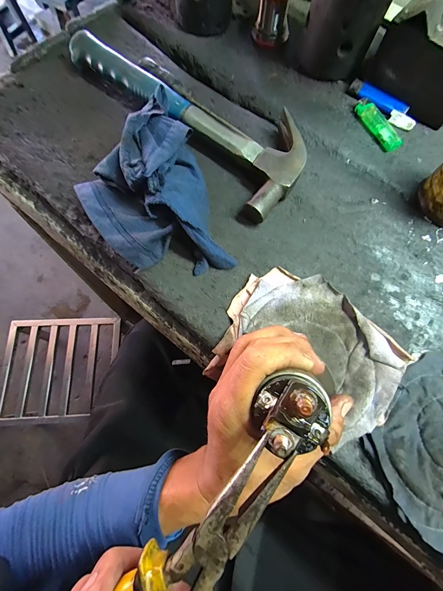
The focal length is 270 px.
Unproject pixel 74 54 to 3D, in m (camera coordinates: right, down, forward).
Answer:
(-0.186, -0.305, 0.347)

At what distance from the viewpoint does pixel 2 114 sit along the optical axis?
0.342 m

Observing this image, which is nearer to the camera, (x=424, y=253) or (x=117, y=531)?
(x=117, y=531)

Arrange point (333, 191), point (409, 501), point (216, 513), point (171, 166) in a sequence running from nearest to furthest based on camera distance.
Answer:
point (216, 513), point (409, 501), point (171, 166), point (333, 191)

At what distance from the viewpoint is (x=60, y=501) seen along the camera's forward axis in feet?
0.814

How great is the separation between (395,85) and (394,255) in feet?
0.763

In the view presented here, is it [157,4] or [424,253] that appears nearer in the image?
[424,253]

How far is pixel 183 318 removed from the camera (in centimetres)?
27.6

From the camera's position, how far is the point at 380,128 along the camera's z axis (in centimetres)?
34.0

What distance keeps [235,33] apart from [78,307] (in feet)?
3.467

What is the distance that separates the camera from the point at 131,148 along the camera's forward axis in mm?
275

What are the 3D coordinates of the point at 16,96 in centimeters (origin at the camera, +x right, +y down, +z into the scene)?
(-26.3, -25.5, 35.2)

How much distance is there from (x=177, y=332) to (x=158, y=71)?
1.079ft

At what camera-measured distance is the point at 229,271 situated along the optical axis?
29.6 cm

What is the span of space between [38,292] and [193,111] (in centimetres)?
113.2

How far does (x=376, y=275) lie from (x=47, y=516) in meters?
0.387

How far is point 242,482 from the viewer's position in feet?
0.496

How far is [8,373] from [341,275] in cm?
98.4

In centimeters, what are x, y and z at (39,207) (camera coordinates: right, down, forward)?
(-22.2, -10.8, 33.4)

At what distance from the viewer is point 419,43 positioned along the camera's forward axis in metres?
0.310

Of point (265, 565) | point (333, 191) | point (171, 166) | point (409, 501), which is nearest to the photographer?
point (409, 501)

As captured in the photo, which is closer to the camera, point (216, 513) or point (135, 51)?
point (216, 513)

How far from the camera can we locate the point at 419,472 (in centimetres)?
22.6
